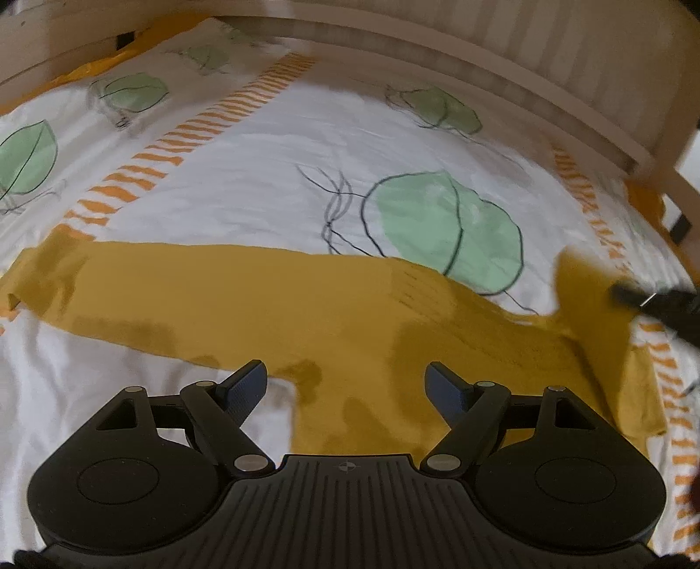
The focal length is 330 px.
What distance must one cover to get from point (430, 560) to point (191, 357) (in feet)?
0.734

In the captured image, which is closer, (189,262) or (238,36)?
(189,262)

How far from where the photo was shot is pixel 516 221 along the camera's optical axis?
1.478ft

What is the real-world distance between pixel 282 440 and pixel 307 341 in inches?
3.21

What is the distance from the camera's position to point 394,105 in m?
0.671

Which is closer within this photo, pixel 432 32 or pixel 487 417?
pixel 487 417

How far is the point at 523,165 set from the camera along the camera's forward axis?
0.648 meters

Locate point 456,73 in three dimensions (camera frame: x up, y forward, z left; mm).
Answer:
(708, 831, -357)

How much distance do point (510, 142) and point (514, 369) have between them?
0.715 metres

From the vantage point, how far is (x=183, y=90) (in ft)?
1.675

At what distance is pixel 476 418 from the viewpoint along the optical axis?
81mm

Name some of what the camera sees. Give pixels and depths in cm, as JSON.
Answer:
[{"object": "mustard-yellow knit sweater", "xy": [306, 307], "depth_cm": 27.3}, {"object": "bedsheet", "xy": [263, 184], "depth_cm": 38.5}, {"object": "pale wooden slatted bed rail", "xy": [481, 66], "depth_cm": 76.7}]

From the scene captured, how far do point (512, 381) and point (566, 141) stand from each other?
1.021m

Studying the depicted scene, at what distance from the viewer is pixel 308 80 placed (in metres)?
0.666

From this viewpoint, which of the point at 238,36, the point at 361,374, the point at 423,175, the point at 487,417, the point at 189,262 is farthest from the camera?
the point at 238,36

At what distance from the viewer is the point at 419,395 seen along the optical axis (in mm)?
236

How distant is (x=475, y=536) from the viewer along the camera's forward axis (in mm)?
38

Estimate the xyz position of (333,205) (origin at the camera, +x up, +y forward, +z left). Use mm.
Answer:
(109, 395, 15)
